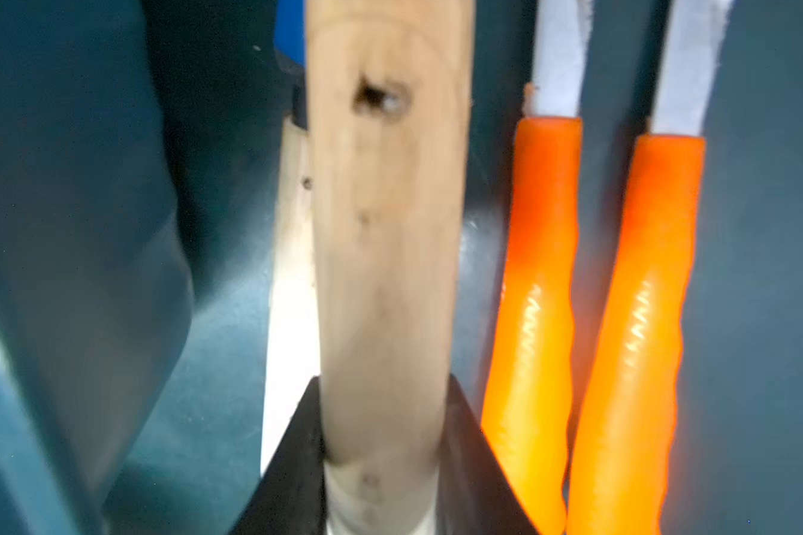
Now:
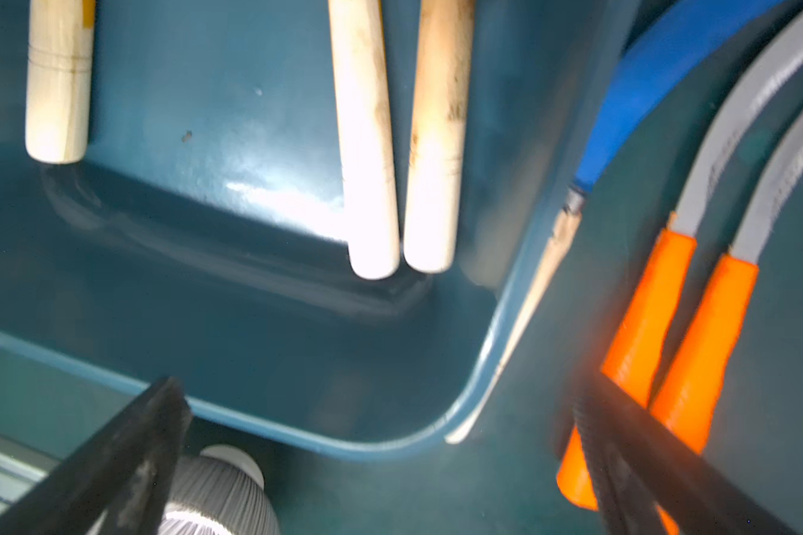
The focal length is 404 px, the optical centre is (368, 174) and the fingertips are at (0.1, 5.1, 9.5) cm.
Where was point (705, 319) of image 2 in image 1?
[629, 278]
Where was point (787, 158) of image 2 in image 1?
out of view
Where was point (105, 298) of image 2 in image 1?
out of view
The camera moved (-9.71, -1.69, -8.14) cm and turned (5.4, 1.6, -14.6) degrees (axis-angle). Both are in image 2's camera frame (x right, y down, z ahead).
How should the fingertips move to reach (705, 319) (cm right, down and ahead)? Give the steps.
Same point in image 1: (629, 278)
Lens distortion: small
Without the rotation = (629, 278) rotated by (-5.4, -1.6, 14.6) degrees = (583, 380)
Shift in x = 583 - 705 = -122 px
Pixels from centre = 583 - 368 = 215 px
Depth = (focal length · move right - pixels from centre · move ahead) / shift = (404 · (-9.71) - 215 · (-8.14)) / (-122) = (-3922.84 - (-1750.1)) / (-122) = -2172.74 / (-122) = 17.8 cm
Right of the camera ≈ 14.9 cm
Down from the camera ≈ 6.0 cm
Offset = (right, down, depth) - fingertips = (14.9, 6.0, 17.8) - (0.1, 5.1, 9.5) = (14.8, 0.9, 8.3) cm
Is that point where the fingertips would close? no
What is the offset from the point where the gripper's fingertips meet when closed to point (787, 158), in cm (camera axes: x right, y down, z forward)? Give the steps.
Same point in image 1: out of view, so can't triangulate
Depth ≈ 17.0 cm
Right of the camera = (x - centre x) · depth / focal length = (787 - 368) · 17.0 / 404 = 17.6 cm
Down from the camera = (y - centre y) · depth / focal length = (158 - 174) · 17.0 / 404 = -0.7 cm
Offset = (right, down, depth) - fingertips = (17.6, -0.7, 17.0) - (0.1, 5.1, 9.5) = (17.5, -5.8, 7.5) cm
Is that point where the fingertips would close? no
